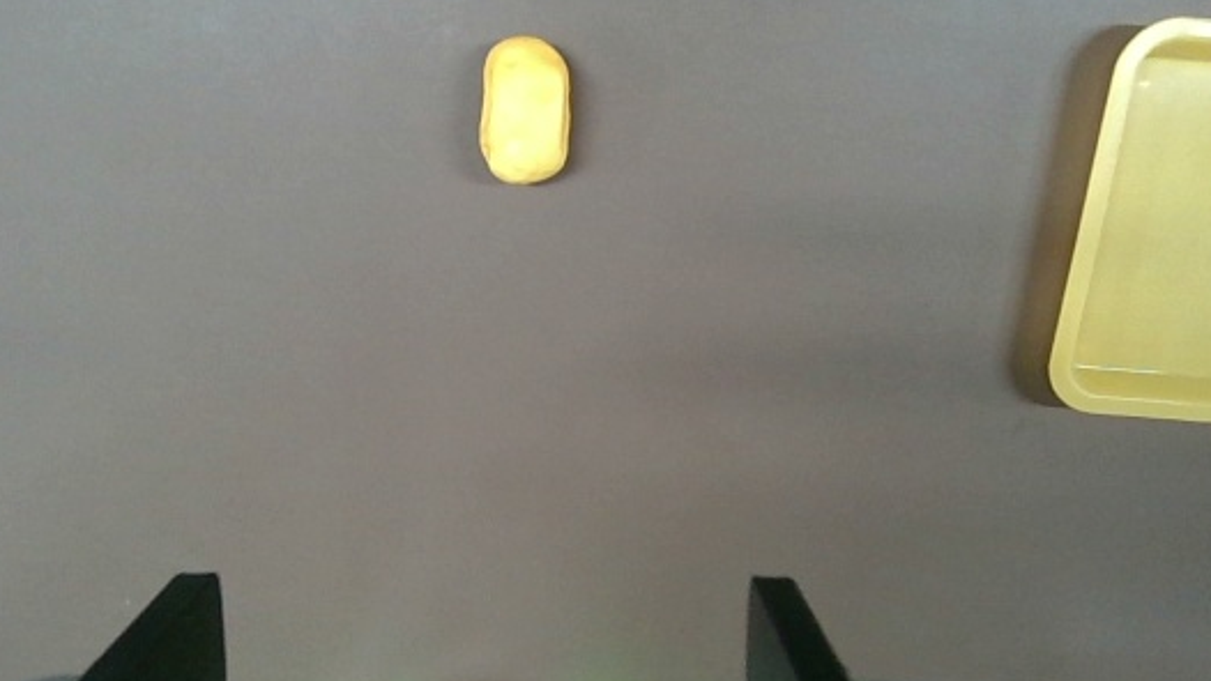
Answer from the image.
From this photo, how wide is the potato?
A. 8.0 in
B. 1.2 in
C. 2.2 in
D. 4.2 in
C.

The potato at pixel (x=530, y=109) from the tray at pixel (x=1156, y=403), distance?
A. 39.2 in
B. 18.5 in
B.

What is the true length of the potato, not its size in pixels?
A. 32.7 in
B. 7.6 in
C. 15.8 in
D. 3.7 in
D.

